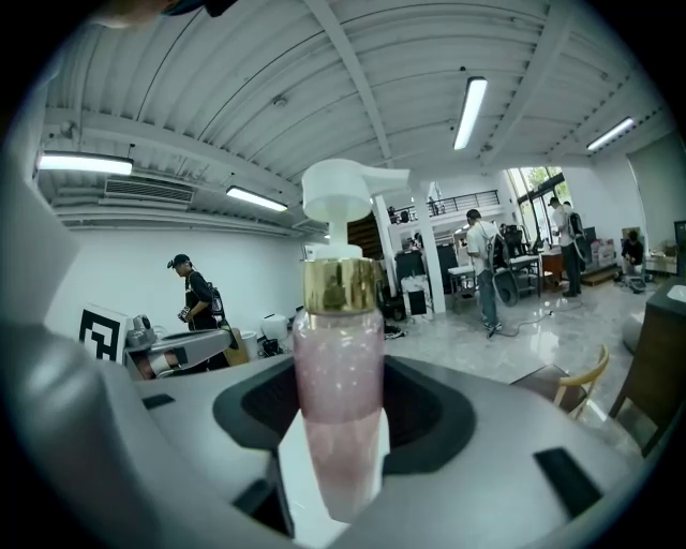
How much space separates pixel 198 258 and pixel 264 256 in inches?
61.34

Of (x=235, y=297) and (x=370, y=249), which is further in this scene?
(x=370, y=249)

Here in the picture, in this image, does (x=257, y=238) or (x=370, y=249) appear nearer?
(x=257, y=238)

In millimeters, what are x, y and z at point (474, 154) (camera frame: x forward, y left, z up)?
(2207, -2500, 2331)

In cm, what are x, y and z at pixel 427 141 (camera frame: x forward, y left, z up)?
(193.3, -127.0, 208.3)

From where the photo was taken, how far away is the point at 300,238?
16.988 ft

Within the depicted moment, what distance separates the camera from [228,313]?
9.002 feet

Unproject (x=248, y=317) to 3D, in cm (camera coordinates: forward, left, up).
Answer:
(311.8, 207.9, -91.8)

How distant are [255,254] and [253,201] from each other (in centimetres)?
164.5

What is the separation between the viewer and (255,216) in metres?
3.403

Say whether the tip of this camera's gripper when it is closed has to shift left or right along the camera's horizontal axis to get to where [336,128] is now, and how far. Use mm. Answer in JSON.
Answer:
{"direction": "left", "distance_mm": 106}

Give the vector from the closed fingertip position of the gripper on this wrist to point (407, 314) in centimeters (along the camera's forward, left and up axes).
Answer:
(265.9, -113.2, -65.9)

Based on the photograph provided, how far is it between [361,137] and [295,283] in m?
3.948

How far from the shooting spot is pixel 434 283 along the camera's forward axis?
291.4cm

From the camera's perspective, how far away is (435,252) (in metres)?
2.874

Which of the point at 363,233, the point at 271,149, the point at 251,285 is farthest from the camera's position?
the point at 363,233

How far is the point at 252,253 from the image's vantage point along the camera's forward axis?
3457mm

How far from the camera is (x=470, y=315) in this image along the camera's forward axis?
2.407 meters

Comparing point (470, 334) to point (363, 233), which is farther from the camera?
point (363, 233)

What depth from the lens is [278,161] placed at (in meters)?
1.960

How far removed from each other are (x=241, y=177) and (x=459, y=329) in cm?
405.6

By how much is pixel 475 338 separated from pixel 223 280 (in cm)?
432.4

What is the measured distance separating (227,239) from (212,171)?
1574 mm

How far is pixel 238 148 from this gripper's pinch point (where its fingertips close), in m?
2.492

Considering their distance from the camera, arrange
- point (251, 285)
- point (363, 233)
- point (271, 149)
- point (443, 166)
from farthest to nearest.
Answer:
point (363, 233) → point (251, 285) → point (443, 166) → point (271, 149)

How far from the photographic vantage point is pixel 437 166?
8.639 feet

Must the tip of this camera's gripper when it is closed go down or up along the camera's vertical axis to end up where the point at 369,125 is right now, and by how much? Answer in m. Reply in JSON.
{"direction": "up", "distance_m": 1.944}
